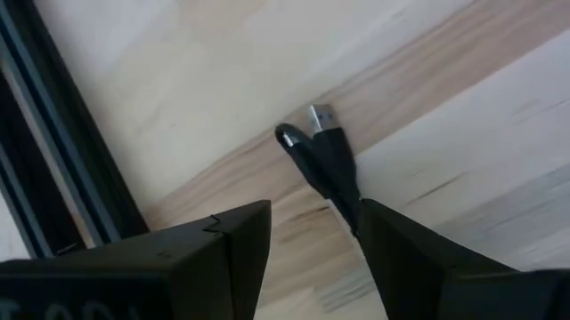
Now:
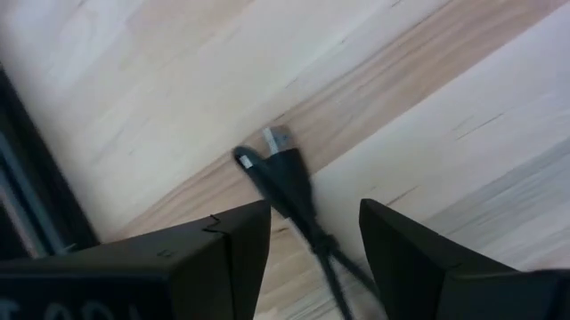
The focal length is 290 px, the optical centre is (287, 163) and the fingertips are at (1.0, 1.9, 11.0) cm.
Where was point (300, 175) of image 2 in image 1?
[344, 154]
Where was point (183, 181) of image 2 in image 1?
[223, 156]
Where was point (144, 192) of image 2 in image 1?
[183, 166]
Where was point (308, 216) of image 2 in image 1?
[351, 197]
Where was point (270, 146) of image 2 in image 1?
[314, 124]
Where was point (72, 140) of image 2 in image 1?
[115, 113]
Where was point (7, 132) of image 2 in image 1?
[62, 111]
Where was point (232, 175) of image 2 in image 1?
[274, 152]
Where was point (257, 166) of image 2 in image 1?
[299, 145]
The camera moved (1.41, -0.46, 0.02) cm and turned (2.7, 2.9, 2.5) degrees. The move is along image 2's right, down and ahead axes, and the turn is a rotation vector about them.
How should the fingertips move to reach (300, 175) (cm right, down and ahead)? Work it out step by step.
Match in image 1: (344, 154)
Lens distortion: small
Without the rotation = (344, 154) rotated by (-2.7, -2.9, -2.5) degrees = (329, 166)
Disparity in x = 329 - 300 = 29 px
Pixels from centre = 329 - 287 = 42 px
Depth = (focal length * move right - pixels from centre * move ahead) / disparity = (290 * 1.41 - 42 * 0.02) / 29 = (408.9 - 0.84) / 29 = 408.06 / 29 = 14.1 cm
Right of the camera = (x - centre x) * depth / focal length = (300 - 287) * 14.1 / 290 = 0.6 cm
Down from the camera = (y - centre y) * depth / focal length = (175 - 163) * 14.1 / 290 = 0.6 cm
From the fingertips = (right, down, depth) - fingertips = (0.6, 0.6, 14.1) - (1.0, 1.9, 11.0) = (-0.4, -1.3, 3.1) cm
Is that point where the fingertips would close? no
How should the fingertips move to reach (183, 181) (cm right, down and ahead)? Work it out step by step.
Match in image 1: (223, 156)
Lens distortion: small
Without the rotation = (223, 156) rotated by (-2.7, -2.9, -2.5) degrees = (207, 173)
Disparity in x = 207 - 183 = 24 px
Pixels from centre = 207 - 287 = -80 px
Depth = (focal length * move right - pixels from centre * move ahead) / disparity = (290 * 1.41 - (-80) * 0.02) / 24 = (408.9 - (-1.6)) / 24 = 410.5 / 24 = 17.1 cm
Right of the camera = (x - centre x) * depth / focal length = (183 - 287) * 17.1 / 290 = -6.1 cm
Down from the camera = (y - centre y) * depth / focal length = (181 - 163) * 17.1 / 290 = 1.1 cm
From the fingertips = (right, down, depth) - fingertips = (-6.1, 1.1, 17.1) - (1.0, 1.9, 11.0) = (-7.1, -0.8, 6.1) cm
Is that point where the fingertips would close? no
